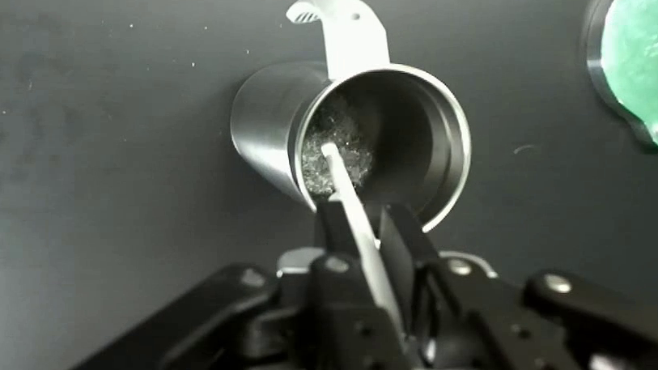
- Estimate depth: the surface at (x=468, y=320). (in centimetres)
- 10.8 centimetres
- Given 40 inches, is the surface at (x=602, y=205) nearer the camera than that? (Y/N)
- Y
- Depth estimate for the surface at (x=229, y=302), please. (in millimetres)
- 111 millimetres
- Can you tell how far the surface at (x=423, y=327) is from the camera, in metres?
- 0.137 metres
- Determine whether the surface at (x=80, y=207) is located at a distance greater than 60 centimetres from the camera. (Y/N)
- N
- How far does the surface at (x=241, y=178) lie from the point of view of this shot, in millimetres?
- 499 millimetres
